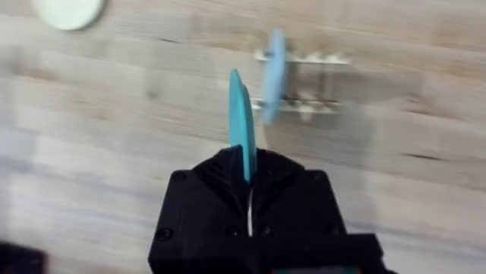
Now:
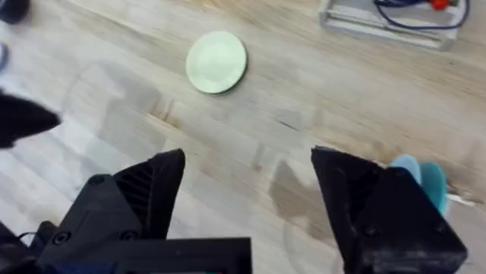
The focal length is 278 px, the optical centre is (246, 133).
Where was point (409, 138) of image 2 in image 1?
[286, 17]
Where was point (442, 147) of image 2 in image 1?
[317, 17]
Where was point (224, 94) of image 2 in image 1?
[91, 27]
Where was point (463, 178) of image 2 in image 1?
[339, 42]
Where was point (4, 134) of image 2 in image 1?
out of view
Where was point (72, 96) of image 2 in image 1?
out of view
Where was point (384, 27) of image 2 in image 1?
out of view
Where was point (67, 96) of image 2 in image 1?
out of view
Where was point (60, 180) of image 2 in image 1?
out of view
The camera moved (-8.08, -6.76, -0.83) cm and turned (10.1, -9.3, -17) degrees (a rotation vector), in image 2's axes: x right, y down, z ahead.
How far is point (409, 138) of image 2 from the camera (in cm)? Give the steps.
Match in image 1: (286, 17)
Lens distortion: small
With the camera's turn undone = (286, 17) rotated by (-10.1, 9.3, 17) degrees = (355, 90)
Shift in x = 355 - 409 = -54 px
Pixels from centre = 355 - 246 = 109 px
Depth = (focal length × move right - pixels from centre × move ahead) / shift = (278 × (-8.08) - 109 × (-0.83)) / (-54) = (-2246.24 - (-90.47)) / (-54) = -2155.77 / (-54) = 39.9 cm
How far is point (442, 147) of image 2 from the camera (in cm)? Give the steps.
Match in image 1: (317, 17)
Lens distortion: small
With the camera's turn undone = (317, 17) rotated by (-10.1, 9.3, 17) degrees = (387, 97)
Shift in x = 387 - 442 = -55 px
Pixels from centre = 387 - 246 = 141 px
Depth = (focal length × move right - pixels from centre × move ahead) / shift = (278 × (-8.08) - 141 × (-0.83)) / (-55) = (-2246.24 - (-117.03)) / (-55) = -2129.21 / (-55) = 38.7 cm
